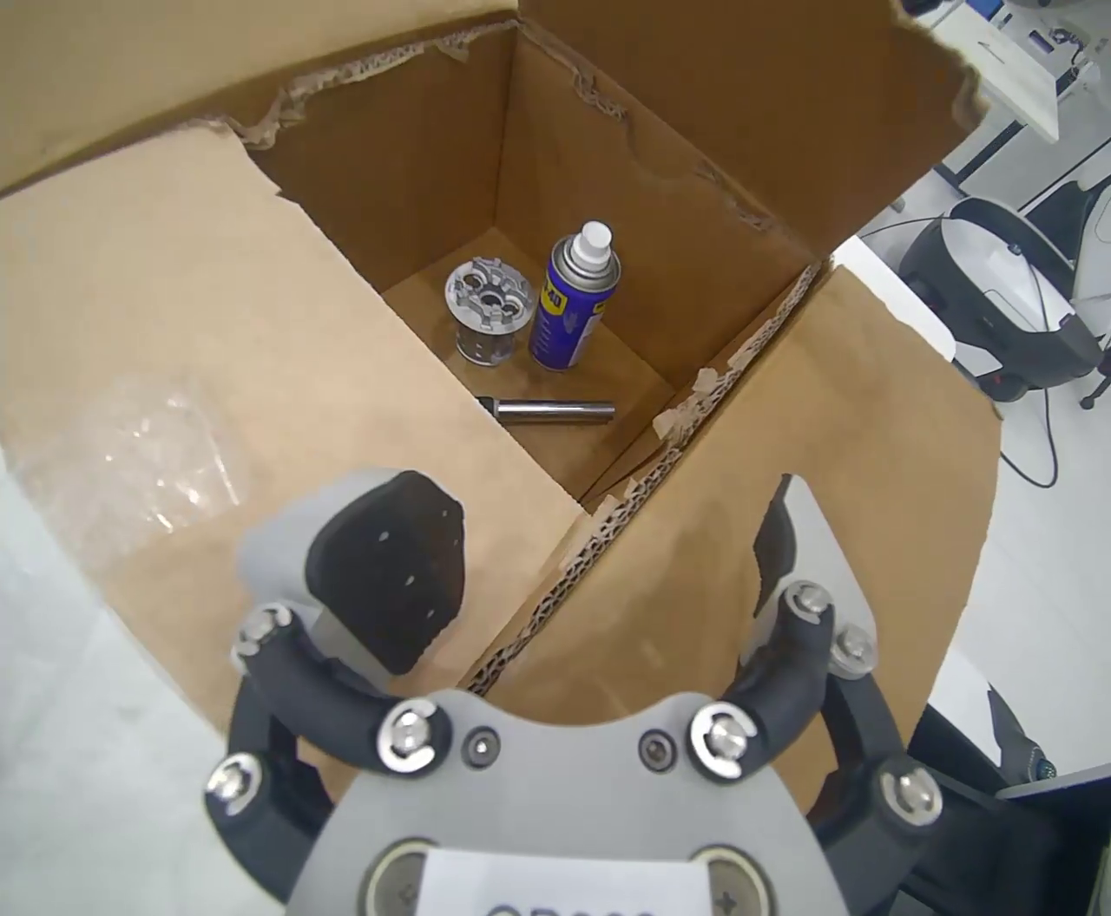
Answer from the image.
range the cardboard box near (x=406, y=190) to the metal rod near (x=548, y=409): 18 centimeters.
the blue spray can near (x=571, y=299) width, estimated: 4 centimeters.
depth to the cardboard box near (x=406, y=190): 27 centimeters.
